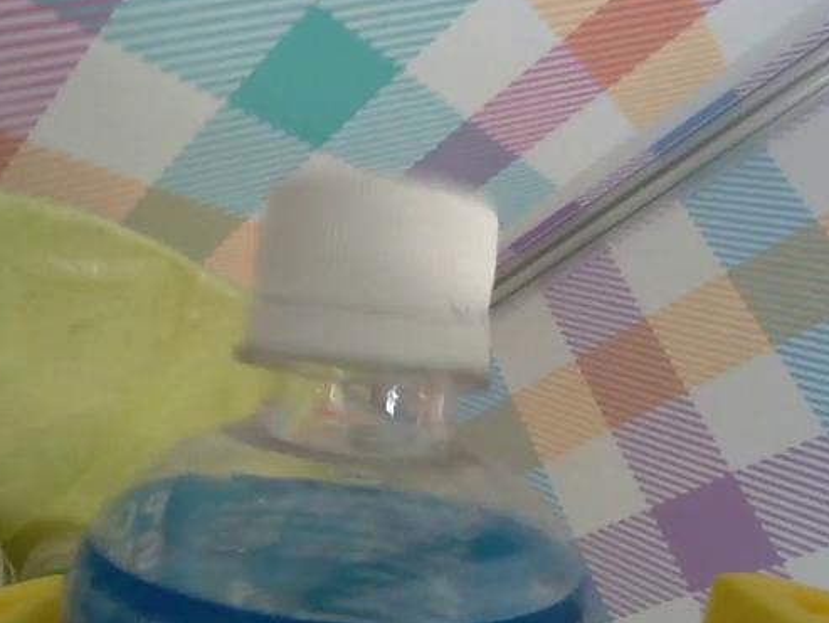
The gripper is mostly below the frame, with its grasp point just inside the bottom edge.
<question>How far forward must the end effector still travel before its fingertips draw level with the white cap at (x=370, y=290)? Give it in mm.</question>
<answer>11 millimetres</answer>
<question>sideways + vertical offset from gripper axis to the white cap at (x=370, y=290)
A) left 4 millimetres; up 43 millimetres
B) left 4 millimetres; down 43 millimetres</question>
<answer>A) left 4 millimetres; up 43 millimetres</answer>
